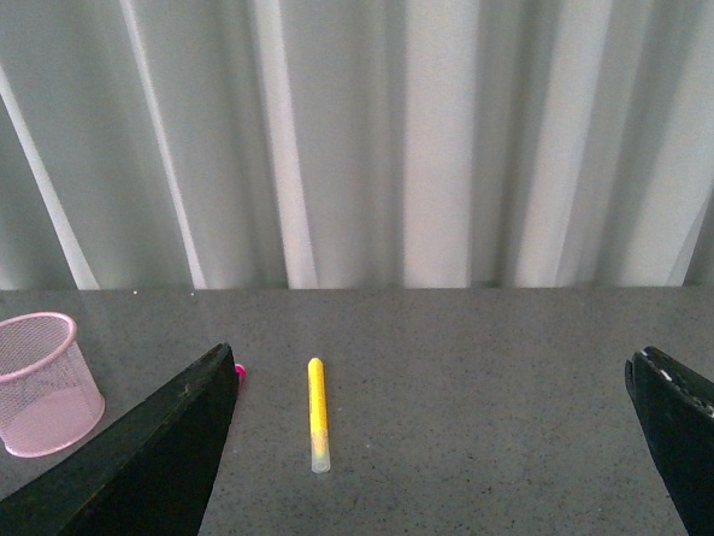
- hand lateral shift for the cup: left 11 in
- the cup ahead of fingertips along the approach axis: 8 in
